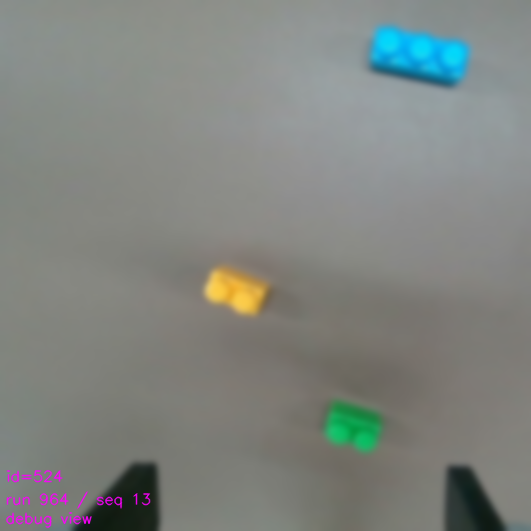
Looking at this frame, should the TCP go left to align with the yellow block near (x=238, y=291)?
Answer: yes
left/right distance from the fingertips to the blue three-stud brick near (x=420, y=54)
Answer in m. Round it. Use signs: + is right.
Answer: +0.09
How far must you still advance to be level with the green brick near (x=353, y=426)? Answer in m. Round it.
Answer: 0.40
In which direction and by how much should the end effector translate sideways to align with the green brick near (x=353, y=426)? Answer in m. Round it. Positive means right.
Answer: +0.03
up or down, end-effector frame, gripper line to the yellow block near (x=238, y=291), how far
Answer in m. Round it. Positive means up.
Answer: +0.03
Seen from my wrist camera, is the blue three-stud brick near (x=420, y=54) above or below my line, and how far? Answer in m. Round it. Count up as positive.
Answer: +0.26
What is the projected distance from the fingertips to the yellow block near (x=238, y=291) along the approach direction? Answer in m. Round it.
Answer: 0.38
